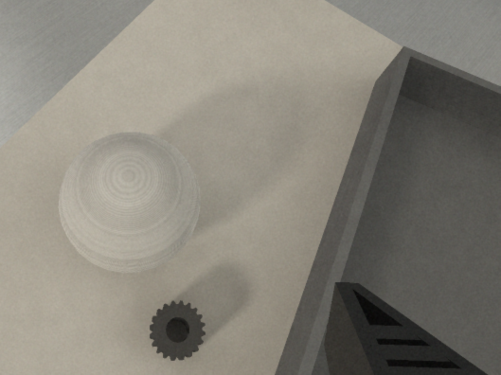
> Would you say the spot at (x=3, y=83) is left or right of the gripper? Tell me briefly.
Confirmed: left.
> Please report the up or down distance, in the wrist camera image, between the gripper's pointing line and the gear. Answer in a sentence.
Jog 8 centimeters down.
> The gear: still ahead of the fingertips after they advance 8.8 centimeters in the direction they face? True or false?
False
> Ignoring left-right and up-down, how far ahead of the fingers along the tool axis is the spot at (x=3, y=83)? Tell me briefly.
About 16 centimeters, forward only.
